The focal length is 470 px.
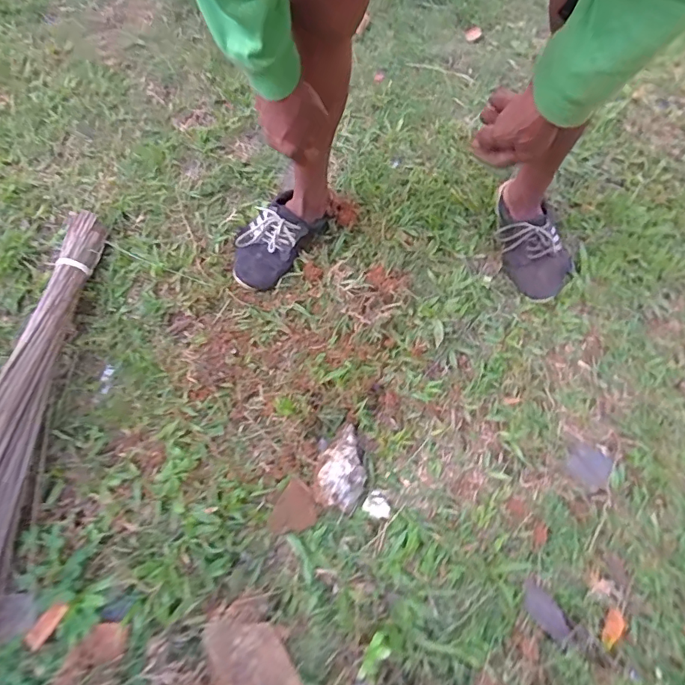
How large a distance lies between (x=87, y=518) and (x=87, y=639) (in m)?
0.16

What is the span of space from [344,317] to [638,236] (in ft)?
1.95

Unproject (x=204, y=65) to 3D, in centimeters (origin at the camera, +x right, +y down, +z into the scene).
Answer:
(-29.9, -60.0, 101.7)

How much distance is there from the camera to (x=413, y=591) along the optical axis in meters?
0.69

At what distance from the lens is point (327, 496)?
72.4 cm

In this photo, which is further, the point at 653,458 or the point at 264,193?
the point at 264,193

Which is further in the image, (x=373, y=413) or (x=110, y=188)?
(x=110, y=188)

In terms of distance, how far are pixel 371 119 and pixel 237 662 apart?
1006 mm

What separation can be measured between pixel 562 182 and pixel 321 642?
0.94m

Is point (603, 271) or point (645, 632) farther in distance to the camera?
point (603, 271)

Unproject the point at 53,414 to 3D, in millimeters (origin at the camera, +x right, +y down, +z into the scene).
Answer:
(-441, 110, 716)

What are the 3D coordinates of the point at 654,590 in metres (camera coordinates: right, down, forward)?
(0.467, 0.371, 0.703)

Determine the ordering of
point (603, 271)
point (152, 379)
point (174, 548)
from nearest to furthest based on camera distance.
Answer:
point (174, 548), point (152, 379), point (603, 271)

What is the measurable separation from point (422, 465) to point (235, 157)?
2.262 ft

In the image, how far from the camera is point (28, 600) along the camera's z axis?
607mm

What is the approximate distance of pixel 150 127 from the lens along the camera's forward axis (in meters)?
0.96

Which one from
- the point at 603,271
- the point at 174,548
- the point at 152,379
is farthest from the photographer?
the point at 603,271

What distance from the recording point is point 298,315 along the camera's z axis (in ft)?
2.80

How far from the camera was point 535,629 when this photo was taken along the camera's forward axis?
0.67 m

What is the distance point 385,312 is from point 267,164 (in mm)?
385

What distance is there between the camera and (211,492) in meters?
0.72

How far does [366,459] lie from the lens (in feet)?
2.54

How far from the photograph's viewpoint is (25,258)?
829mm
